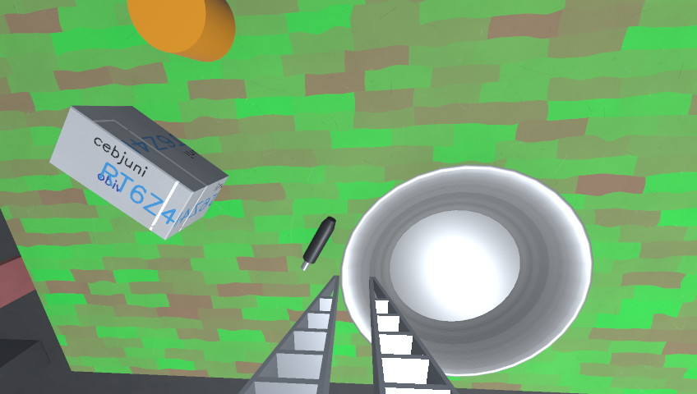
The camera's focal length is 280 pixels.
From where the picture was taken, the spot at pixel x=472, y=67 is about 188 mm away.
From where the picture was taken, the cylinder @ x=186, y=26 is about 163 mm away.
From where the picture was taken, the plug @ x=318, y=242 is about 224 mm away.
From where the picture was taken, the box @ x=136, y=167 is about 179 mm away.
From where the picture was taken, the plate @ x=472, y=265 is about 226 mm away.
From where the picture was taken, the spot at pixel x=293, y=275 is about 248 mm away.
